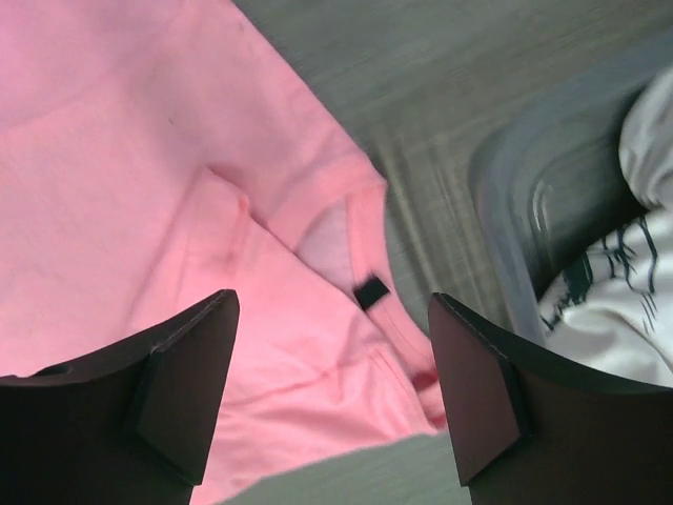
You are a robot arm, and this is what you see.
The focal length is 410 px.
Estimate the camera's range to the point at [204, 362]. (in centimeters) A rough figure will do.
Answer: Around 12 centimeters.
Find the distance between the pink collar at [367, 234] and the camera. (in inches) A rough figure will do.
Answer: Around 10 inches.
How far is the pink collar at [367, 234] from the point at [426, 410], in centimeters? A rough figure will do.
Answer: Around 14 centimeters.
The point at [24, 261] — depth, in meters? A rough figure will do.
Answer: Around 0.23 meters.
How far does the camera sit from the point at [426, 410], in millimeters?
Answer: Around 299 millimeters.
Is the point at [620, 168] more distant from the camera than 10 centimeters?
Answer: Yes.
